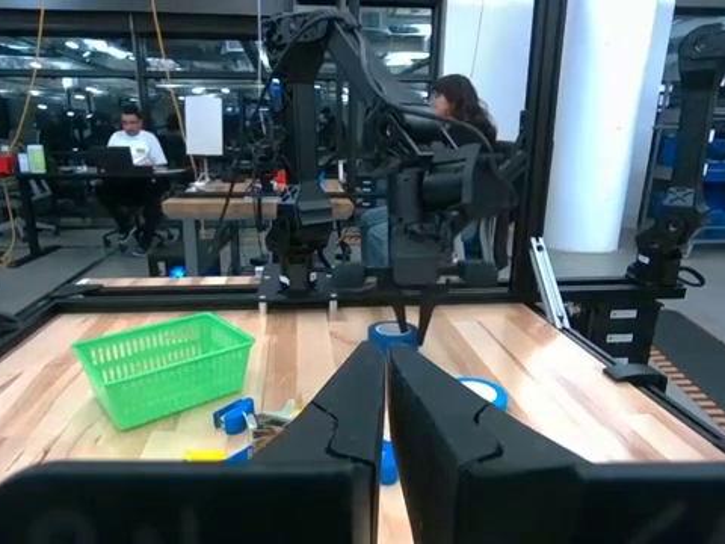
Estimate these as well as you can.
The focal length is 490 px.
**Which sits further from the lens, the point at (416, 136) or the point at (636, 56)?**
I'd go with the point at (636, 56).

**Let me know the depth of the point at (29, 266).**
The depth is 12.6 ft.

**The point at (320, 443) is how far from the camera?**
Depth: 0.2 ft.

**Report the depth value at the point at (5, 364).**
Its depth is about 1.8 ft.

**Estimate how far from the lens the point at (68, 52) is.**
Close to 14.3 ft.

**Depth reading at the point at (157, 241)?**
Close to 12.4 ft.

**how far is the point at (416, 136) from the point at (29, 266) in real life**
Just about 14.2 ft.

